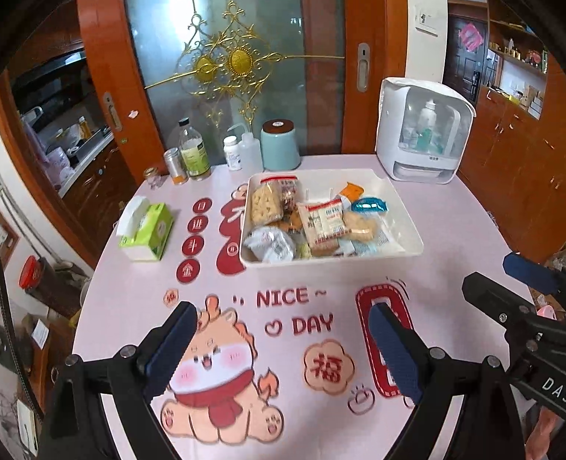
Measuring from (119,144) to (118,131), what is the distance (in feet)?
0.19

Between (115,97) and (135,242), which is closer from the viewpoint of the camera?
(135,242)

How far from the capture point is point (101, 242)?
1154mm

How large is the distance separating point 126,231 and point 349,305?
473 millimetres

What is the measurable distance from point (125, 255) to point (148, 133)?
40.4cm

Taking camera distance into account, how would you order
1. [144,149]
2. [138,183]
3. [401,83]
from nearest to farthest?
1. [401,83]
2. [144,149]
3. [138,183]

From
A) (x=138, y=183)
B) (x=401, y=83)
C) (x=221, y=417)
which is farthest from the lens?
(x=138, y=183)

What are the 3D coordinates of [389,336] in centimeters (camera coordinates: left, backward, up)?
(-4.7, -8.4, -4.6)

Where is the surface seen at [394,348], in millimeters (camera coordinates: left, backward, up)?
(-47, -78, -49)

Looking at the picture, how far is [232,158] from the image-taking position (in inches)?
25.48

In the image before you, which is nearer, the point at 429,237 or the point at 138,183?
the point at 429,237

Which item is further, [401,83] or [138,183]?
[138,183]

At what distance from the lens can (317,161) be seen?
27.25 inches

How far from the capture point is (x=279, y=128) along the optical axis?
57.6 centimetres

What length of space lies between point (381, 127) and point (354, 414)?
70.0cm

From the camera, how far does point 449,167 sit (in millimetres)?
525

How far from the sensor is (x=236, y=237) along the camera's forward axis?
49.9 centimetres

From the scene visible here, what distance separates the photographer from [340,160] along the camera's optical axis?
0.69 meters

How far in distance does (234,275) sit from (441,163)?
626 millimetres

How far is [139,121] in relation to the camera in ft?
1.87

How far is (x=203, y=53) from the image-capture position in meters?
0.47

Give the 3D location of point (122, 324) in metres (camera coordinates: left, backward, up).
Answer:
(0.337, -0.357, -0.193)

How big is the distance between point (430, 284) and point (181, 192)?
2.271ft
